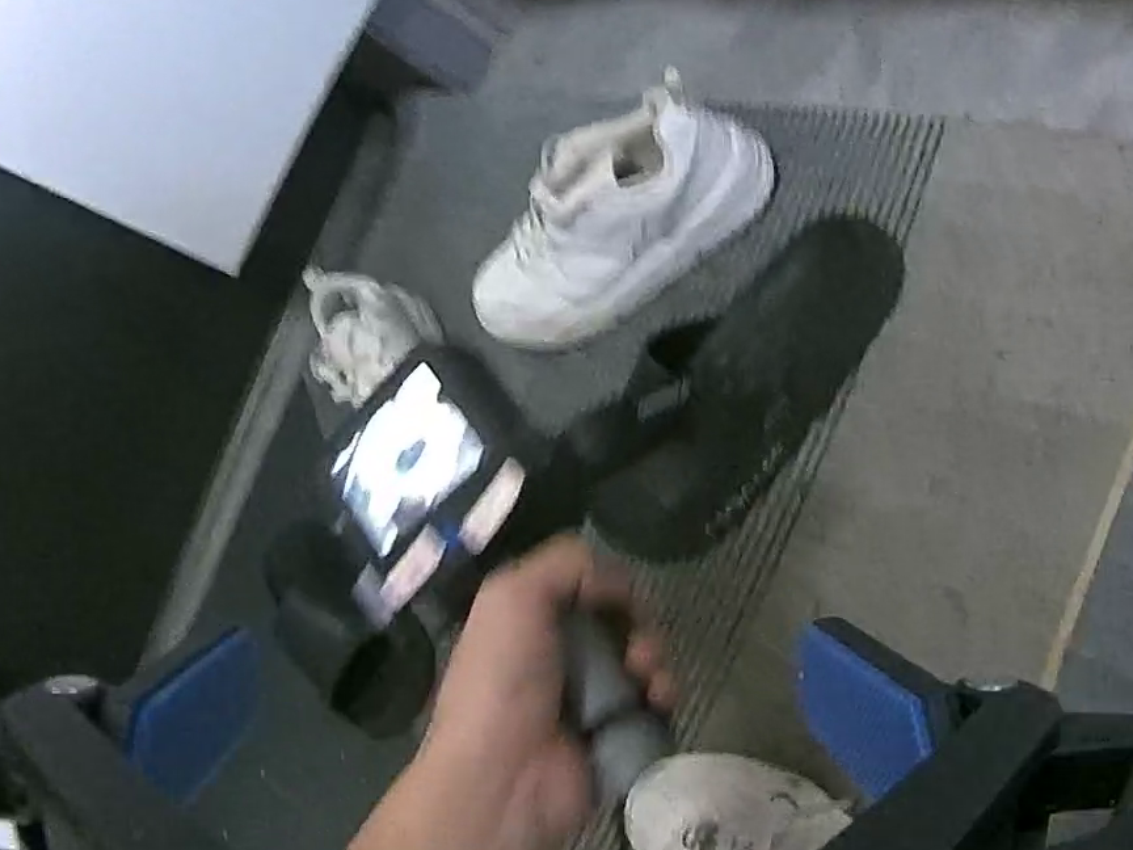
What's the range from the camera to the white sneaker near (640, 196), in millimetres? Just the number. 688
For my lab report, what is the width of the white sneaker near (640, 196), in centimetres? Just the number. 14.3
